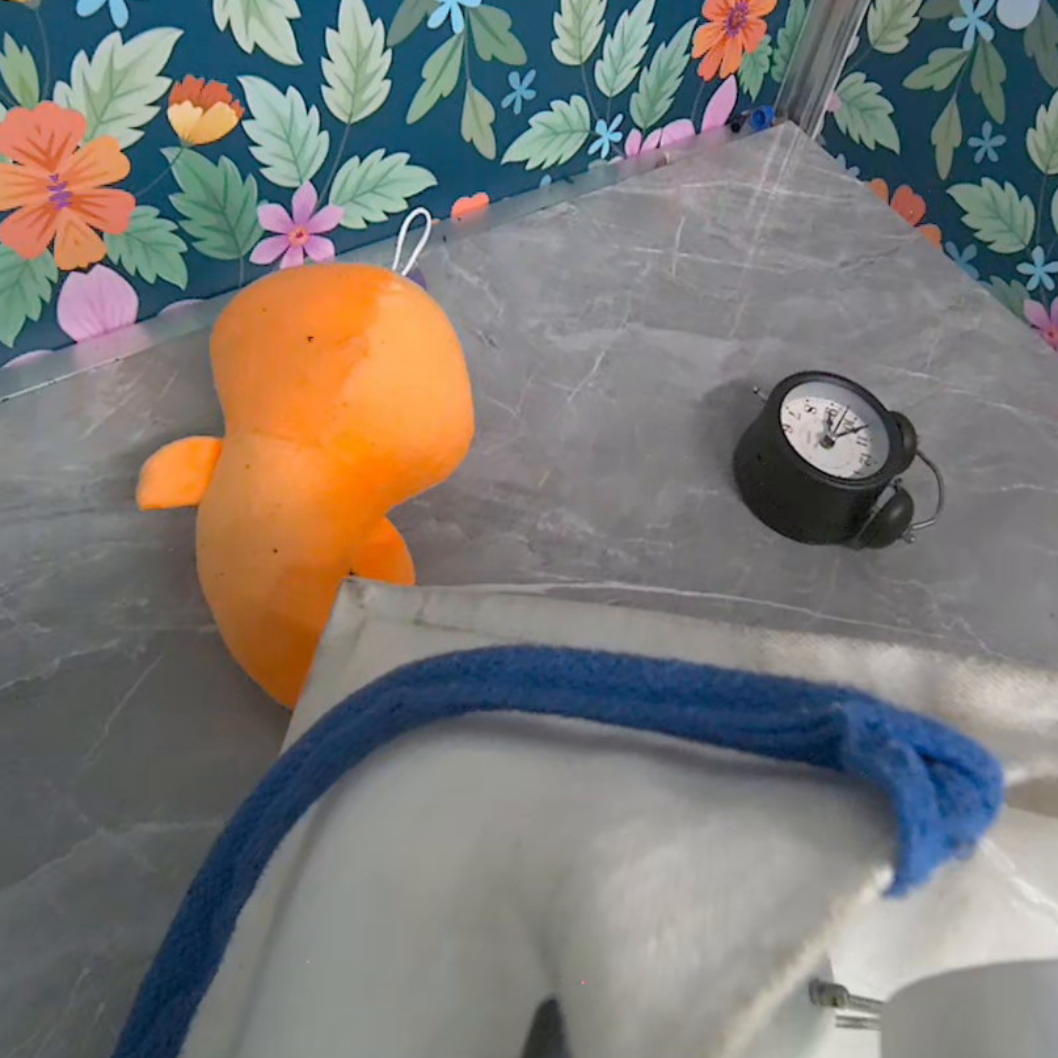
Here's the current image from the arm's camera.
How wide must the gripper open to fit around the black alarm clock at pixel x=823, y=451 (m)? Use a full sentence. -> A gripper closing on the black alarm clock at pixel x=823, y=451 needs an opening of about 0.114 metres.
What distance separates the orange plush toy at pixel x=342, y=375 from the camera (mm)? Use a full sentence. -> Relative to the camera, the orange plush toy at pixel x=342, y=375 sits at a depth of 385 millimetres.
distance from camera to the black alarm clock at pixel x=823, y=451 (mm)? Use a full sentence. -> The black alarm clock at pixel x=823, y=451 lies at roughly 478 millimetres from the camera.
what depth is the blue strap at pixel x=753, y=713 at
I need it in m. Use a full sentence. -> The z-distance from the camera to the blue strap at pixel x=753, y=713 is 0.112 metres.
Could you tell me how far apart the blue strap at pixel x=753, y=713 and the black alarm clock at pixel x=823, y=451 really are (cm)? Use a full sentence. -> The distance from the blue strap at pixel x=753, y=713 to the black alarm clock at pixel x=823, y=451 is 38.4 centimetres.
